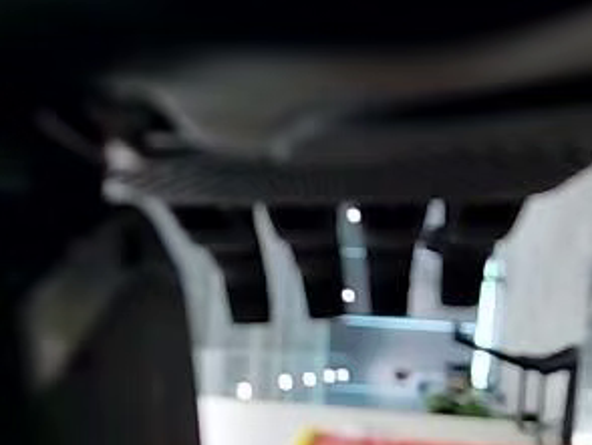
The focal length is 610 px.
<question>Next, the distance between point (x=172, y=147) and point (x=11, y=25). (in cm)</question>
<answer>approx 1.9 cm</answer>
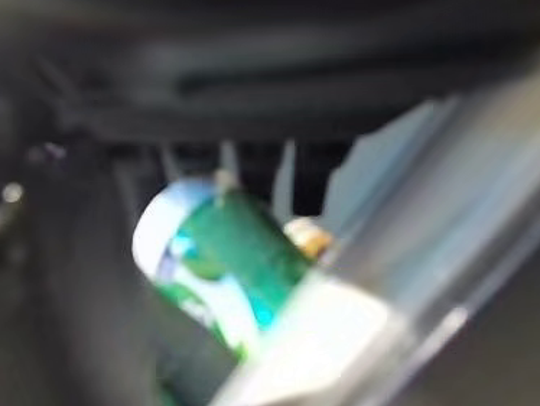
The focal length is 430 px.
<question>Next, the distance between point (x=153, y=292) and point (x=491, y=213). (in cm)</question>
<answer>approx 8.6 cm</answer>
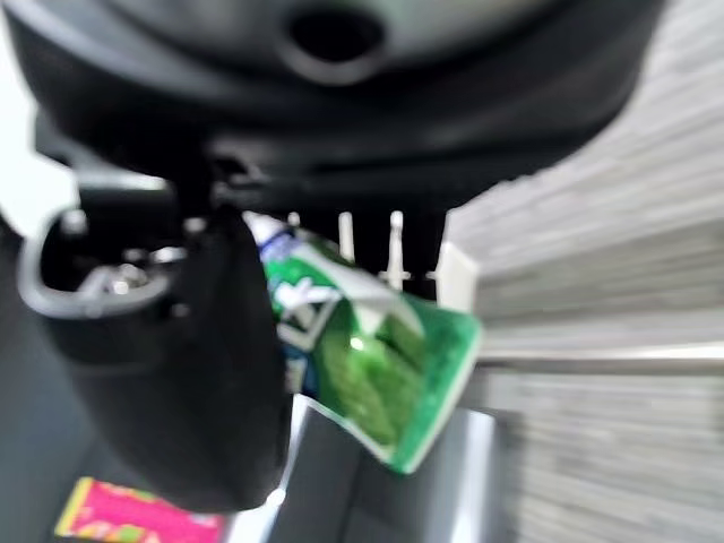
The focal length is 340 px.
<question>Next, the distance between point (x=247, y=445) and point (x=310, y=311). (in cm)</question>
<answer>approx 3.5 cm</answer>
